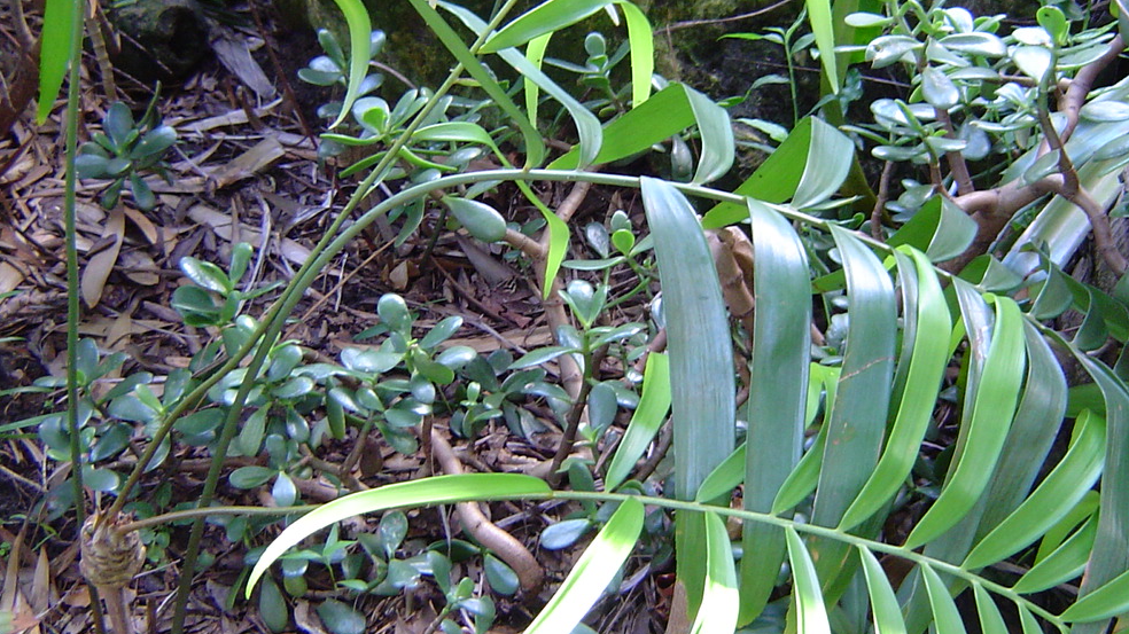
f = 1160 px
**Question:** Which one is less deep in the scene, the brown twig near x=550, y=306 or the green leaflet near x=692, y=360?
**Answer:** the green leaflet

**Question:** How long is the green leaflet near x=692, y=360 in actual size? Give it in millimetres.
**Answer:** 162mm

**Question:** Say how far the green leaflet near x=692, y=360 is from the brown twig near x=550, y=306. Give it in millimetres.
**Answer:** 274mm

